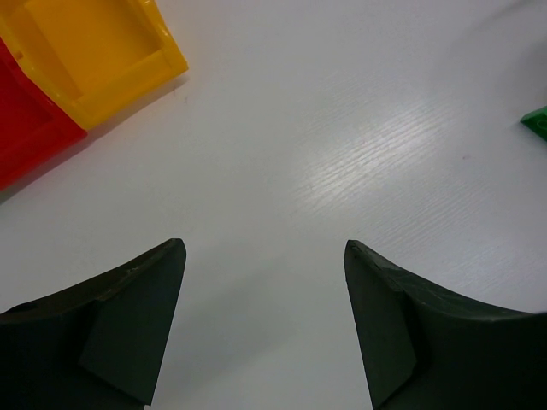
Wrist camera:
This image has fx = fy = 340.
Tell me the sideways distance I'd have to cover to line up with the yellow bin at x=96, y=55. I need it in inches. Use signs: + is right.
-7.1
how far do the fingers have to go forward to get to the yellow bin at x=96, y=55
I need it in inches.
10.1
